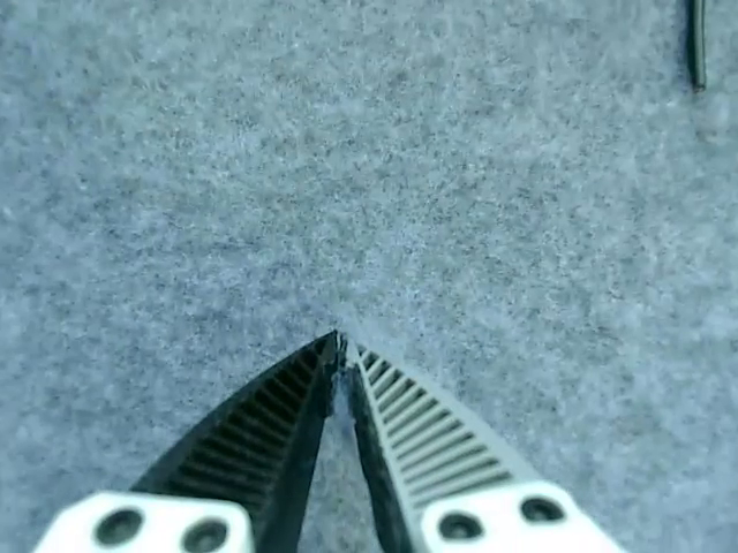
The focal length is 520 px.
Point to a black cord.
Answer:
[694, 45]

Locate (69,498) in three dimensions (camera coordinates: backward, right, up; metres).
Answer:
(-0.129, -0.074, -0.055)

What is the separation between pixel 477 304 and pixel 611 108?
0.063 metres

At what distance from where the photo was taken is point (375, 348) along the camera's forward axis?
130mm

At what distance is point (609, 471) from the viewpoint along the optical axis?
0.132 metres

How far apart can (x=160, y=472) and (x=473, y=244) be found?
89 millimetres

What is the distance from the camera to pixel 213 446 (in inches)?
3.46

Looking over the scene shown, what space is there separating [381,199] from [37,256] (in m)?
0.088

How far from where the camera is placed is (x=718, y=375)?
0.440ft

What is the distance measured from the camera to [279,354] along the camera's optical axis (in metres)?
0.132

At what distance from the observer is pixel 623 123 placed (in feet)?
0.453

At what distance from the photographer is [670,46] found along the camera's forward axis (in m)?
0.140

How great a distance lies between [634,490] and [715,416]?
0.028 m

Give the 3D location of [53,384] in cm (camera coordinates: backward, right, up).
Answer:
(-13.1, -7.9, -2.7)

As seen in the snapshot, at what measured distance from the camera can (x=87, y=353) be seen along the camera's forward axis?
131 millimetres
